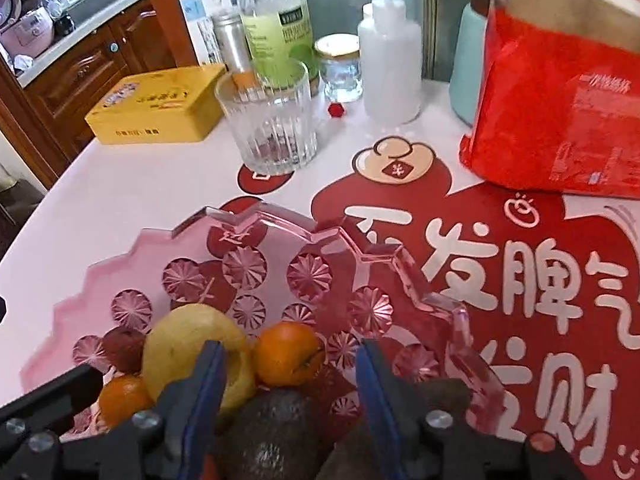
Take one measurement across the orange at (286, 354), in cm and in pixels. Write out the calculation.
Real size ≈ 3.9 cm
Endpoints: (254, 354), (324, 354)
Apparent size = 324 - 254 = 70 px
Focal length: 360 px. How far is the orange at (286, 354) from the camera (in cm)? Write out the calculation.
Depth = focal length * real size / apparent size = 360 * 3.9 / 70 = 20.1 cm
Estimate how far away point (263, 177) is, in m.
0.34
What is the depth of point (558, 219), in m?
0.25
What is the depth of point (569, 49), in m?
0.16
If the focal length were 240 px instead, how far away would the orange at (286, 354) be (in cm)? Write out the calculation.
Depth = focal length * real size / apparent size = 240 * 3.9 / 70 = 13.4 cm
